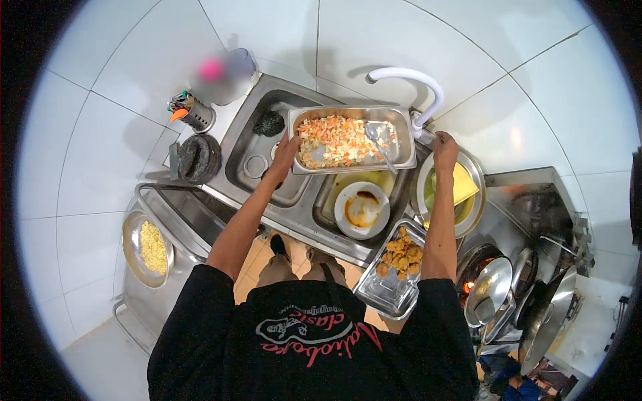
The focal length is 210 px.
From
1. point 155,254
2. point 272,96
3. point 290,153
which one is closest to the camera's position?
point 290,153

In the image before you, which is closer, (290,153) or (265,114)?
(290,153)

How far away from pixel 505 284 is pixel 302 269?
1264mm

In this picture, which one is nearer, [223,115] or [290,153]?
[290,153]

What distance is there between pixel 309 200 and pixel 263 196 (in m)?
0.304

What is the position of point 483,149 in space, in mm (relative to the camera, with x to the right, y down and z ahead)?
(520, -175, 556)

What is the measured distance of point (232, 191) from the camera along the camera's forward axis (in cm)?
68.1

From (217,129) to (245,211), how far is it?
0.494 m

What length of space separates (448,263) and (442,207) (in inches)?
4.68

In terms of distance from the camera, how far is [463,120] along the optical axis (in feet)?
1.593

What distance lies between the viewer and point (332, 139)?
534 millimetres

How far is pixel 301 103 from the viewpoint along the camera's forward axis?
0.823 m

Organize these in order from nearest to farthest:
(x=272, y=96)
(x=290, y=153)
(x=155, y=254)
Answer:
1. (x=290, y=153)
2. (x=155, y=254)
3. (x=272, y=96)

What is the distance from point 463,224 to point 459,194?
0.107 meters

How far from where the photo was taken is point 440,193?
1.346ft

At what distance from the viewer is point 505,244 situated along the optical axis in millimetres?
732

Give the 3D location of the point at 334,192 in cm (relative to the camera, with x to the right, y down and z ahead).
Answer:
(0.7, -3.2, 83.8)

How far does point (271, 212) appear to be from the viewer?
0.705 m

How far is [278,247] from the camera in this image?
1.377m

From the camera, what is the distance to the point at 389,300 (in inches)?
28.06

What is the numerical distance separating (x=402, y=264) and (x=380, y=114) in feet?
1.684

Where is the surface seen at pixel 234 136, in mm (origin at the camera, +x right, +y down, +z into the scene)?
(-369, -237, 680)
